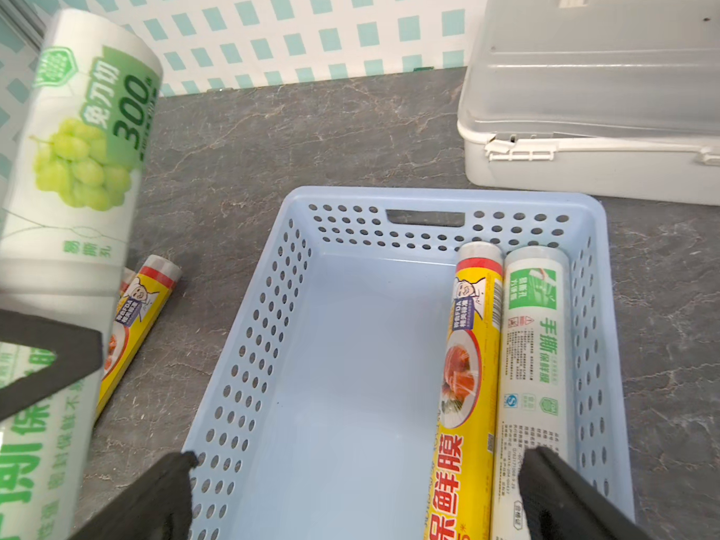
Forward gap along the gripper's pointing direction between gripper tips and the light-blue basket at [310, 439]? ~149 millimetres
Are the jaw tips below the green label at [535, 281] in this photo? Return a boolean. true
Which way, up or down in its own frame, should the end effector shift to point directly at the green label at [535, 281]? down
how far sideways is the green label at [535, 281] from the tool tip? right: 137 millimetres
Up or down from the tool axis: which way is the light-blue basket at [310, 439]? down
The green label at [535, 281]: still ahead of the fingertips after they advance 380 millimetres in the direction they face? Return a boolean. false
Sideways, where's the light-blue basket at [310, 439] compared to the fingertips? left: 38 millimetres
